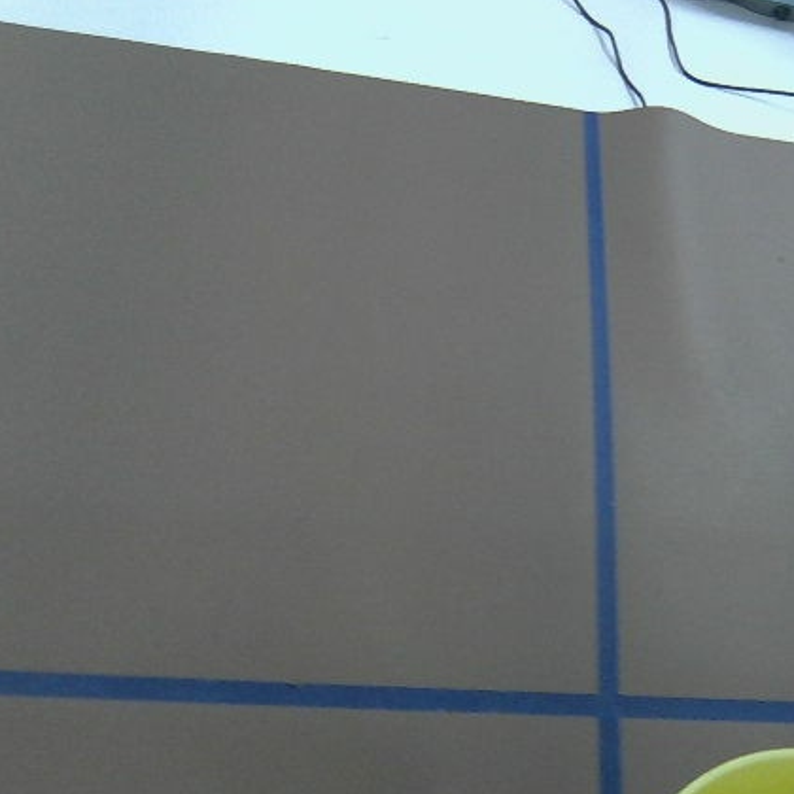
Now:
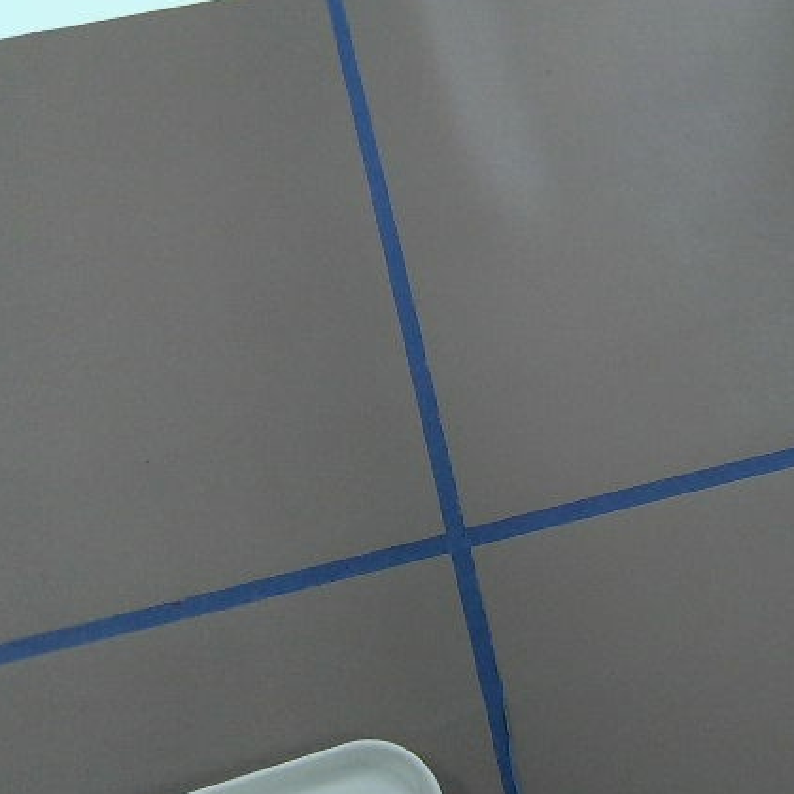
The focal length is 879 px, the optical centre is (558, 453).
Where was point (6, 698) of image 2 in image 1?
[70, 740]
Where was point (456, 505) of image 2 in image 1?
[613, 666]
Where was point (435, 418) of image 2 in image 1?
[607, 564]
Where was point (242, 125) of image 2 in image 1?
[471, 212]
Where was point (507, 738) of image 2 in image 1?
out of view
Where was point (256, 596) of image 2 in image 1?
[380, 703]
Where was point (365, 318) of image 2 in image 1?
[555, 438]
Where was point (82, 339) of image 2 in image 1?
[260, 367]
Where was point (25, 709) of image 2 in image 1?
[88, 760]
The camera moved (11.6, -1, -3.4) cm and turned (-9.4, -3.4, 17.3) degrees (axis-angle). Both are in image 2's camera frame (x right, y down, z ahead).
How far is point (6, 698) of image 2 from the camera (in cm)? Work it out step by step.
Same point in image 1: (70, 740)
Lens distortion: small
Without the rotation = (70, 740) rotated by (9.4, 3.4, -17.3) degrees = (235, 697)
Disparity in x = 235 - 6 = 229 px
Pixels from centre = 235 - 558 = -323 px
Depth = (focal length * move right - pixels from centre * move ahead) / disparity = (879 * 11.6 - (-323) * (-3.4)) / 229 = (10196.4 - 1098.2) / 229 = 9098.2 / 229 = 39.7 cm
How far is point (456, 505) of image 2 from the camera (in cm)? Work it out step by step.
Same point in image 1: (613, 666)
Lens distortion: small
Without the rotation = (613, 666) rotated by (9.4, 3.4, -17.3) degrees = (702, 488)
Disparity in x = 702 - 456 = 246 px
Pixels from centre = 702 - 558 = 144 px
Depth = (focal length * move right - pixels from centre * move ahead) / disparity = (879 * 11.6 - 144 * (-3.4)) / 246 = (10196.4 - (-489.6)) / 246 = 10686 / 246 = 43.4 cm
